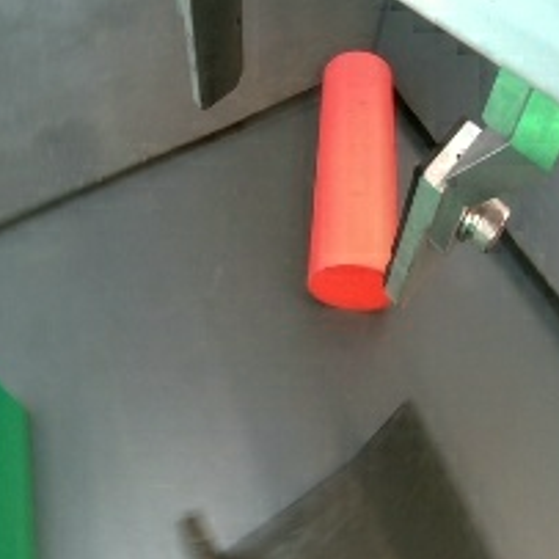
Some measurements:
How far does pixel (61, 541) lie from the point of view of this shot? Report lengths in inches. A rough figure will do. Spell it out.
Eight inches.
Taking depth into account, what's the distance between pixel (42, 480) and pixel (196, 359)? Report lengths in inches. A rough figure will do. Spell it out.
Four inches.
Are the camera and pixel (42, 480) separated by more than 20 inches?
No.
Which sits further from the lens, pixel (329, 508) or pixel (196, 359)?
Pixel (196, 359).
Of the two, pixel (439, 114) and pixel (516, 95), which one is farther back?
Pixel (439, 114).
